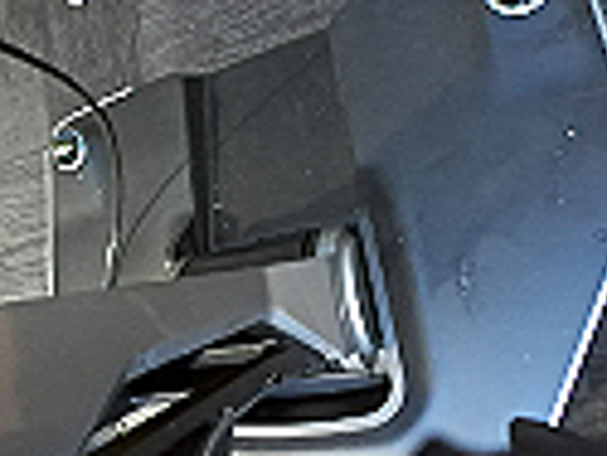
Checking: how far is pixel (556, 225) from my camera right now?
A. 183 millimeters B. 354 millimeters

B. 354 millimeters

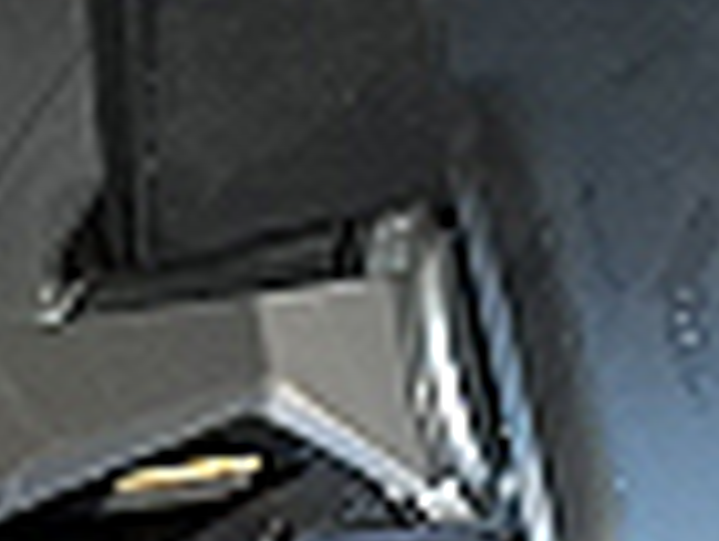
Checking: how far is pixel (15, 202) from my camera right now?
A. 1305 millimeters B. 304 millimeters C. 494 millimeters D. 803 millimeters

C. 494 millimeters

